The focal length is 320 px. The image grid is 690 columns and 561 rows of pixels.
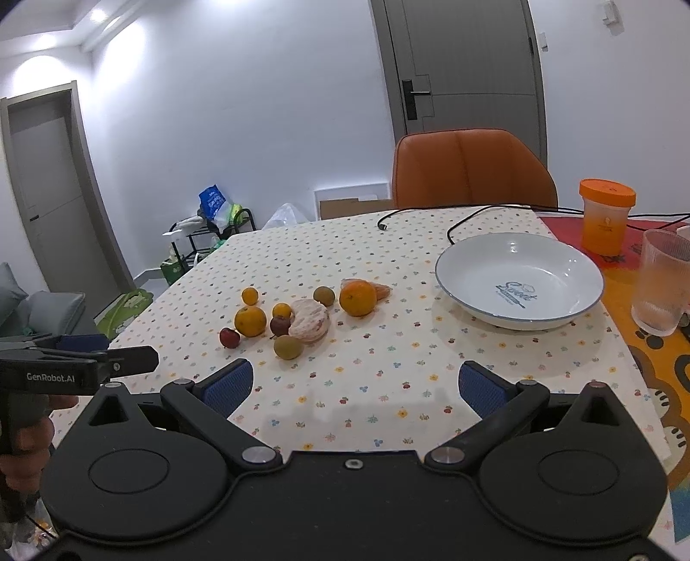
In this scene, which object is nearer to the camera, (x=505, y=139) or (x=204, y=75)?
(x=505, y=139)

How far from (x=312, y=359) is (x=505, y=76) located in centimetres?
180.7

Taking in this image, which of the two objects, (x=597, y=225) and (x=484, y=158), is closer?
(x=597, y=225)

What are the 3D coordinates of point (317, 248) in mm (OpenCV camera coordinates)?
(-68, -67, 583)

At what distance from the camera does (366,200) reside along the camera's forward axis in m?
1.824

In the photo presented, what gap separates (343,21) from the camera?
134.9 centimetres

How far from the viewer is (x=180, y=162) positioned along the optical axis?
1.955 m

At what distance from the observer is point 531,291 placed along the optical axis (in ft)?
1.146

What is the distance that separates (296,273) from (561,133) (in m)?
1.560

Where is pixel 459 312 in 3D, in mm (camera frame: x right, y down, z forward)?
(118, 31, 353)

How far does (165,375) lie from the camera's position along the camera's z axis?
1.085 feet

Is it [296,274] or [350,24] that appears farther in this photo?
[350,24]

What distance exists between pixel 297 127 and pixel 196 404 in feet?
6.359

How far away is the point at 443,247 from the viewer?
0.491 meters

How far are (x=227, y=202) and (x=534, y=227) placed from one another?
6.407ft

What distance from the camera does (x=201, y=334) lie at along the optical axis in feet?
1.304

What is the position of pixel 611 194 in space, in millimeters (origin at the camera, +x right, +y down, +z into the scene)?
(375, -133, 346)

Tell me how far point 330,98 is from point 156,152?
54.95 inches

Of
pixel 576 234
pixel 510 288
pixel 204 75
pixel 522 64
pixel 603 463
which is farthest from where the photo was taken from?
pixel 204 75

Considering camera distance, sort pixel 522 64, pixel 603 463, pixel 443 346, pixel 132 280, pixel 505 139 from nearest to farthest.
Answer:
pixel 603 463, pixel 443 346, pixel 505 139, pixel 522 64, pixel 132 280

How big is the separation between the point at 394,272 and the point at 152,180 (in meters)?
2.442

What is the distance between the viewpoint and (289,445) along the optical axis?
0.232 m

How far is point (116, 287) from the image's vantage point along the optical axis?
7.745 ft
